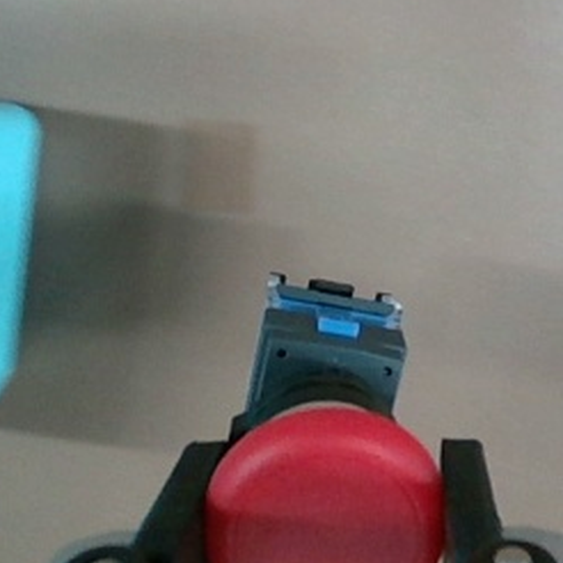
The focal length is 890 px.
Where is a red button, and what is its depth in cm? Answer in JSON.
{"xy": [323, 525], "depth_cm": 13.4}
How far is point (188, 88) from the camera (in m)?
0.283
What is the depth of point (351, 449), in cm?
13.4
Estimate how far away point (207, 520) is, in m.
0.138
